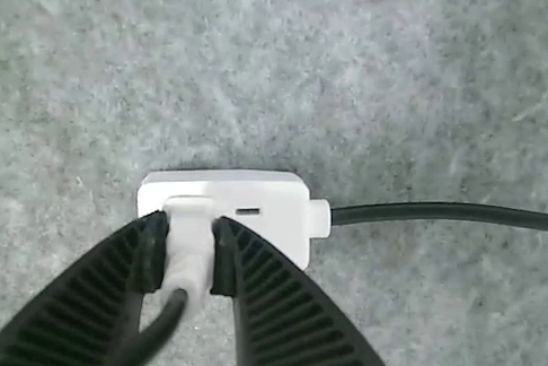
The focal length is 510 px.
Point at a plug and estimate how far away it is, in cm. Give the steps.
Position in the image: (272, 202)
Endpoints: (139, 190), (329, 227)
Size in pixels = √((329 − 139)² + (227 − 190)²) = 194 px
Physical size ≈ 5.6 cm
Depth = focal length × physical size ÷ size in pixels = 510 × 5.6 ÷ 194 = 14.7 cm
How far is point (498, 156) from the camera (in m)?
0.164
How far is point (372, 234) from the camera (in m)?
0.167
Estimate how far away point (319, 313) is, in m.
0.094
